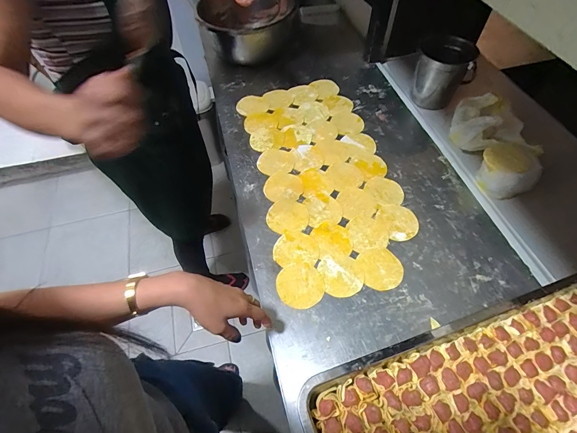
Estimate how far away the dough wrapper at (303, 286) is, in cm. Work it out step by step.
Endpoints: (275, 286), (325, 286)
True size ≈ 8.8 cm
Size in pixels = 325 - 275 = 50 px
Focal length ≈ 310 px
Distance = focal length × true size / size in pixels = 310 × 8.8 / 50 = 54.6 cm
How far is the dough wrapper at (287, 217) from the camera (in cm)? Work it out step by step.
Endpoints: (266, 217), (309, 217)
True size ≈ 8.9 cm
Size in pixels = 309 - 266 = 43 px
Distance = focal length × true size / size in pixels = 310 × 8.9 / 43 = 64.2 cm
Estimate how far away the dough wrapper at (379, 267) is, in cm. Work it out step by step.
Endpoints: (360, 268), (403, 268)
True size ≈ 7.9 cm
Size in pixels = 403 - 360 = 43 px
Distance = focal length × true size / size in pixels = 310 × 7.9 / 43 = 57.0 cm
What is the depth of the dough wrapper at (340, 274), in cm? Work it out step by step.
Endpoints: (318, 271), (362, 271)
True size ≈ 8.1 cm
Size in pixels = 362 - 318 = 44 px
Distance = focal length × true size / size in pixels = 310 × 8.1 / 44 = 57.1 cm
